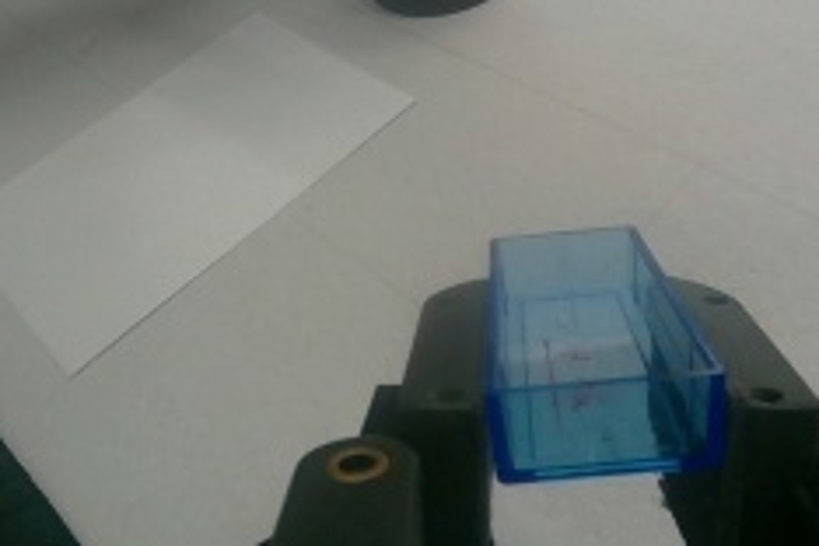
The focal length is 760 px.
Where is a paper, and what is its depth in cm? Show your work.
Position in the image: (106, 225)
Edge pixels: (10, 300), (326, 56)
Size in the image = √((326 - 10)² + (300 - 56)²) = 399 px
Real size ≈ 14.4 cm
Depth = focal length × real size / size in the image = 760 × 14.4 / 399 = 27.4 cm
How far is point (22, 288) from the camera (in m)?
0.257
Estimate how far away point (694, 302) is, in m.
0.097
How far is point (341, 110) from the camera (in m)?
0.282
